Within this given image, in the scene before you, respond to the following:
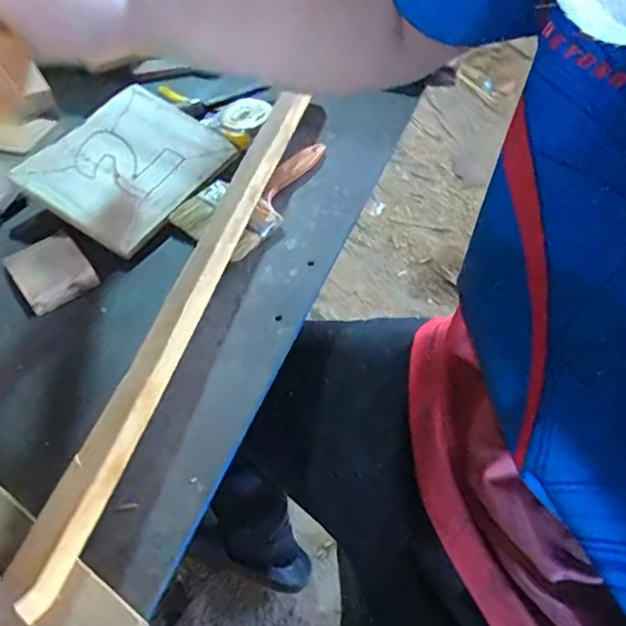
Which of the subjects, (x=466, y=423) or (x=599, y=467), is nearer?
(x=599, y=467)

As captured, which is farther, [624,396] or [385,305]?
[385,305]

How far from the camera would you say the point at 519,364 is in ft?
1.091

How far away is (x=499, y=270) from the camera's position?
335 millimetres

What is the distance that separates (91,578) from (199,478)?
0.296 ft

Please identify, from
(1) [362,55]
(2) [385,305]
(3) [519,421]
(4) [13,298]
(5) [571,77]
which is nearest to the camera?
(5) [571,77]

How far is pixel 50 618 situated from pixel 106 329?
22.2 centimetres

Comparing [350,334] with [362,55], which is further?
[350,334]

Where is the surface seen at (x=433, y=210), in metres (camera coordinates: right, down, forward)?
(0.358, -0.304, 1.651)

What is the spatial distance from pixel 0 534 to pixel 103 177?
1.101 feet

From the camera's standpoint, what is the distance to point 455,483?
0.371 meters

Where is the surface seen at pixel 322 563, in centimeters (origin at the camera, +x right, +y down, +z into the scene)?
(1.8, 46.9, 104.0)

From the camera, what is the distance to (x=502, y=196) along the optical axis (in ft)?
1.034

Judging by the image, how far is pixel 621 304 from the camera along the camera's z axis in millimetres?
265

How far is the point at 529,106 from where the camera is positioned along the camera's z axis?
0.924 ft

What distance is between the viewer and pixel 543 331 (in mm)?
314

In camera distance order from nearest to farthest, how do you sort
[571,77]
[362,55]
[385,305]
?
[571,77], [362,55], [385,305]

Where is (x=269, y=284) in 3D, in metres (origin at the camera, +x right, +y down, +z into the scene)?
(-0.039, -0.025, 0.499)

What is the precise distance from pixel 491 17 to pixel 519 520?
0.306 m

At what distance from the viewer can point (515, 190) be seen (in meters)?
0.305

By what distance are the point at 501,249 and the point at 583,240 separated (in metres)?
0.053

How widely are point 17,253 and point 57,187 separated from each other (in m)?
0.073

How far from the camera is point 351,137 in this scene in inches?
24.60
